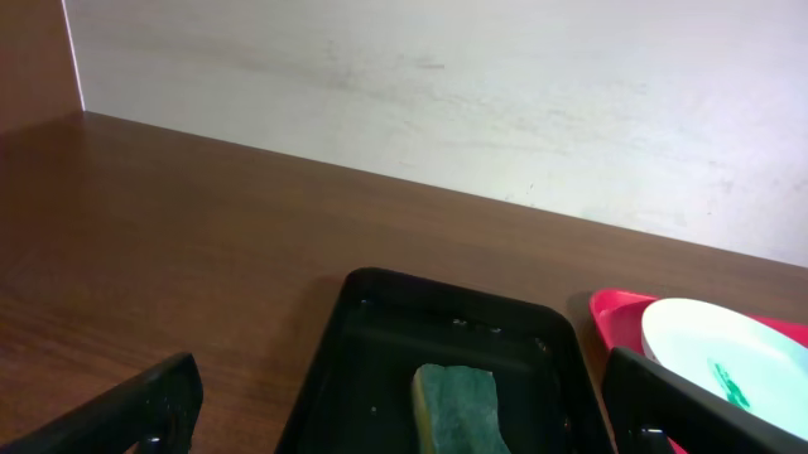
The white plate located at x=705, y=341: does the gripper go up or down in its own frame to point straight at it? Down.
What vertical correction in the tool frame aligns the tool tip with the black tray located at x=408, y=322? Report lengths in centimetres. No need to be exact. Down: 16 cm.
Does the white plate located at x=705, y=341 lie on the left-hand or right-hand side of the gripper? Right.
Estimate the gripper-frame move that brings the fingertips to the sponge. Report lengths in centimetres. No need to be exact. Right: 3 cm, down: 14 cm, forward: 12 cm.
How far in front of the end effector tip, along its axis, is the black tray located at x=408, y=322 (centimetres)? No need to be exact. Around 21 cm.
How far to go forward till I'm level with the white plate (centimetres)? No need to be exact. Around 24 cm.
